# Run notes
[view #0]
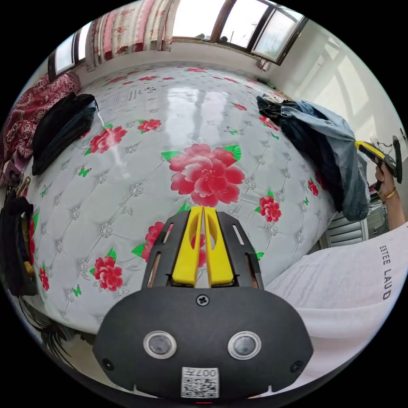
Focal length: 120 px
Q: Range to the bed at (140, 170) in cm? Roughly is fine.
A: 37 cm
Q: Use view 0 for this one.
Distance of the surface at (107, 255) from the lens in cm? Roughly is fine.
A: 27 cm
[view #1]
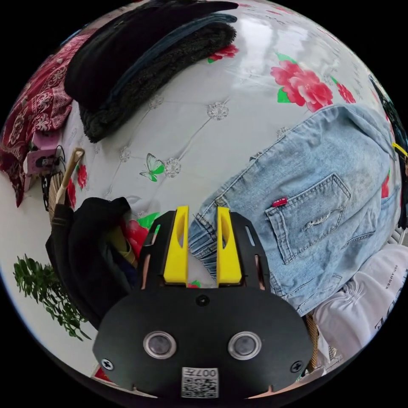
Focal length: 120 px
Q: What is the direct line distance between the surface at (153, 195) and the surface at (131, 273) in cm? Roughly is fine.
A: 22 cm
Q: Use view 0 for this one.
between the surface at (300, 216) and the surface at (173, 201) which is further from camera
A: the surface at (300, 216)
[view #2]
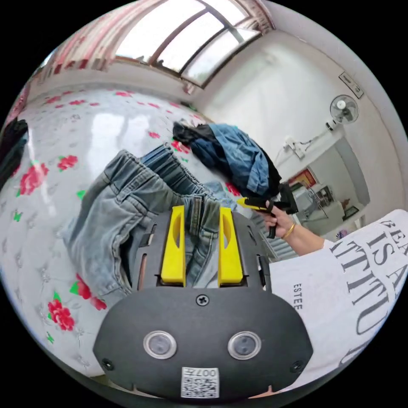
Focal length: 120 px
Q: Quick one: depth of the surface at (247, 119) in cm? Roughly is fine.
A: 201 cm
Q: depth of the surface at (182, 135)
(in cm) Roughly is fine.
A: 100 cm
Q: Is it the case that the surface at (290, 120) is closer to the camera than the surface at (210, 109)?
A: yes
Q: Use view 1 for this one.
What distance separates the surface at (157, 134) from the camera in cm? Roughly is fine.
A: 21 cm
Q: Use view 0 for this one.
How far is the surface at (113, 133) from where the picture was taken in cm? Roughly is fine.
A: 40 cm
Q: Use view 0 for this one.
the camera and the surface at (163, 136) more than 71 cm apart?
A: no
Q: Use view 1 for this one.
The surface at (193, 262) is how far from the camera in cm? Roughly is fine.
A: 27 cm
